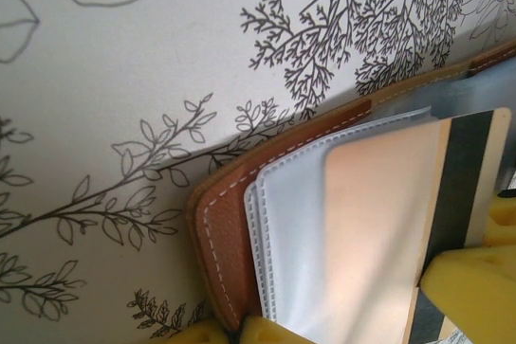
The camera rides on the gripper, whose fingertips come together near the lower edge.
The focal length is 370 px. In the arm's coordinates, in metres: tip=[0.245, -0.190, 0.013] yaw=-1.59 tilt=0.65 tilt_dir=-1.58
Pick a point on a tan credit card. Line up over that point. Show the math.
Tan credit card: pixel (376, 229)
Spot straight below the gripper: (226, 329)
Error right in the picture ≈ 0.042 m
Error up in the picture ≈ 0.021 m
Picture right, in the arm's axes = (cos(yaw), sin(yaw)) = (cos(-1.59), sin(-1.59)) = (-0.019, -1.000)
Picture up, in the arm's axes = (-sin(yaw), cos(yaw)) = (1.000, -0.019)
Move = error right × picture right + error up × picture up = 0.042 × (-0.019, -1.000) + 0.021 × (1.000, -0.019) = (0.020, -0.042) m
New position = tip + move = (0.245, -0.190) + (0.020, -0.042) = (0.265, -0.232) m
Length of the move = √(0.020² + (-0.042)²) = 0.047 m
Lined up to begin with (within 0.02 m)? 0.047 ≥ 0.02, so no
